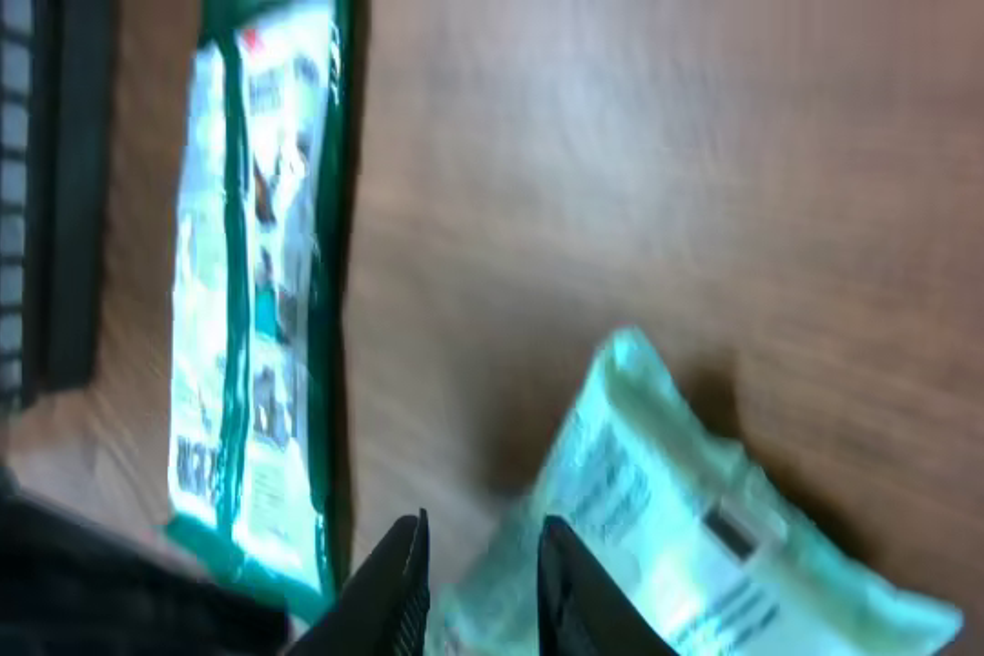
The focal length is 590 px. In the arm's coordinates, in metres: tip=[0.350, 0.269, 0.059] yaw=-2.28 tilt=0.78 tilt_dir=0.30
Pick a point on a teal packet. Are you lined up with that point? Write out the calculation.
Teal packet: at (740, 584)
Spot straight below the gripper: (666, 454)
Offset right in the picture ~ 0.028 m
Offset up in the picture ~ -0.013 m
Picture right, in the arm's axes = (cos(yaw), sin(yaw)) = (cos(-2.28), sin(-2.28)) = (-0.651, -0.759)
Picture up, in the arm's axes = (-sin(yaw), cos(yaw)) = (0.759, -0.651)
Move = offset right * picture right + offset up * picture up = 0.028 * (-0.651, -0.759) + (-0.013) * (0.759, -0.651) = (-0.028, -0.013) m
New position = tip + move = (0.350, 0.269) + (-0.028, -0.013) = (0.322, 0.256) m
Distance to move = sqrt((-0.028)**2 + (-0.013)**2) = 0.031 m
Lined up (within 0.02 m)? 0.031 >= 0.02, so no
